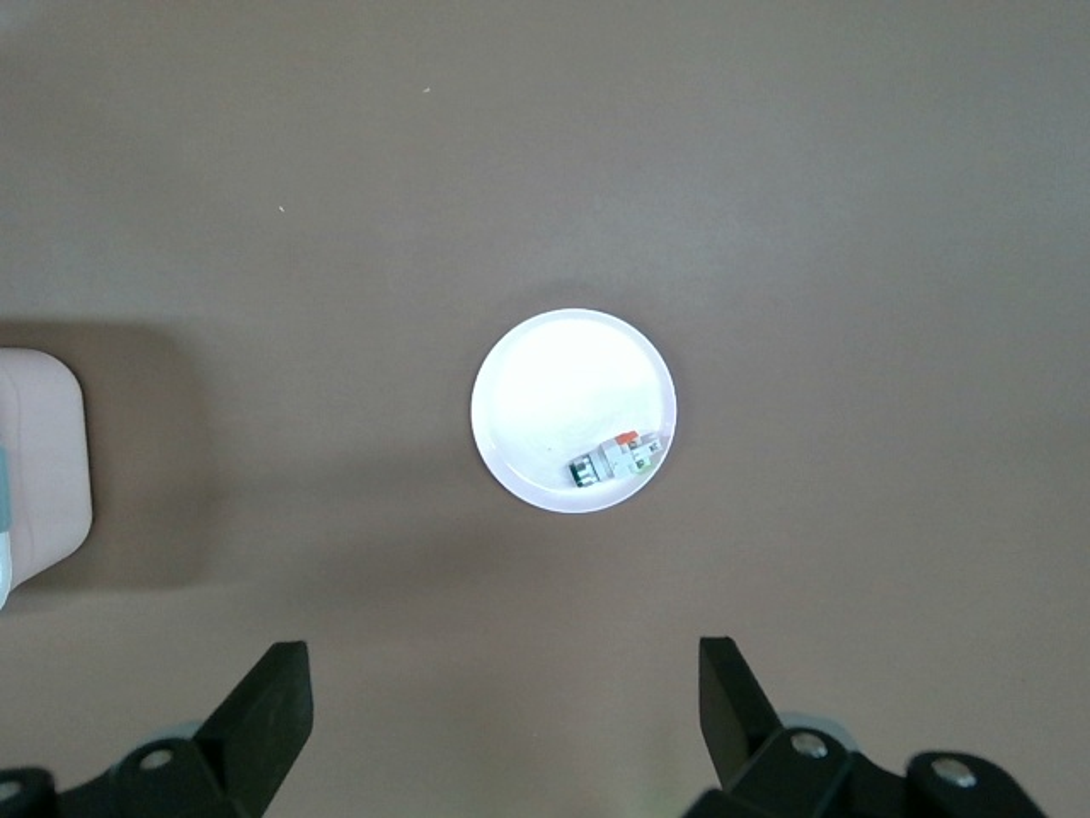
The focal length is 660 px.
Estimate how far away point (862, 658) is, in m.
0.638
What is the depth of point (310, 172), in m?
0.582
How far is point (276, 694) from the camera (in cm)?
13.2
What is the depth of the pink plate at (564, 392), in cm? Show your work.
True span ≈ 18.6 cm
Edge pixels: (470, 411), (676, 411)
Span in the image = 676 - 470 = 206 px
Depth = focal length × true span / span in the image = 660 × 18.6 / 206 = 59.6 cm
